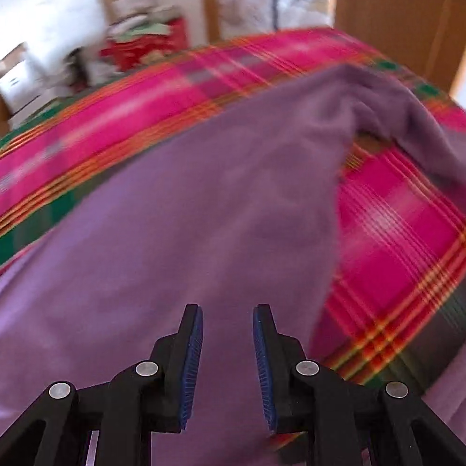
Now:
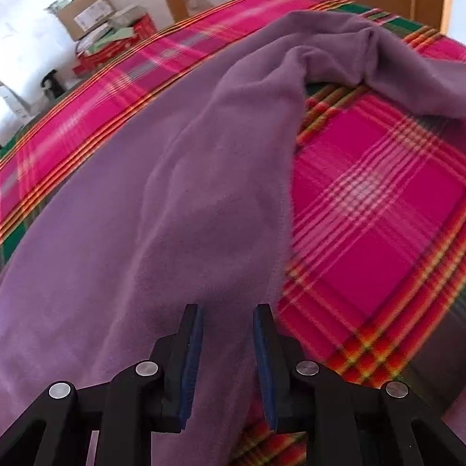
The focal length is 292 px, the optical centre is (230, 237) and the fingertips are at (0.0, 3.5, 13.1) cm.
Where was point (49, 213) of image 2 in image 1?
[113, 186]
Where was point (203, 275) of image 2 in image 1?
[266, 271]
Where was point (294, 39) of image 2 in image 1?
[346, 89]
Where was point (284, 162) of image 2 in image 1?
[334, 189]
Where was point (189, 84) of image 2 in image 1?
[255, 105]
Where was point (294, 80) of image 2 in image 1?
[350, 130]
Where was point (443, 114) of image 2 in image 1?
[447, 176]
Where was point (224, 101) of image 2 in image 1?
[298, 133]
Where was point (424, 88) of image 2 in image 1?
[437, 153]
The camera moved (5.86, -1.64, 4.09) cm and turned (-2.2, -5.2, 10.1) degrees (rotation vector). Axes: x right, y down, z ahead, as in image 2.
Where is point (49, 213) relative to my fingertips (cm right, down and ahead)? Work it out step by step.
Same point in image 1: (113, 186)
Lens distortion: too large to triangulate
Depth by eye ≈ 20.4 cm
Right of the camera ≈ -14.7 cm
Down from the camera ≈ -1.9 cm
Offset = (right, down, depth) - fingertips = (-14.7, -1.9, 20.4) - (0.0, 3.5, 13.1) = (-14.7, -5.4, 7.3) cm
Would closing now pinch that exact spot? no
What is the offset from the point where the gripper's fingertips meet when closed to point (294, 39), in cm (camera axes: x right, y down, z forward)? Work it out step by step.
Same point in image 1: (346, 89)
Lens distortion: too large to triangulate
Depth by eye ≈ 20.9 cm
Right of the camera ≈ 5.6 cm
Down from the camera ≈ -17.4 cm
Offset = (right, down, depth) - fingertips = (5.6, -17.4, 20.9) - (0.0, 3.5, 13.1) = (5.6, -20.9, 7.8) cm
Would closing now pinch that exact spot? no
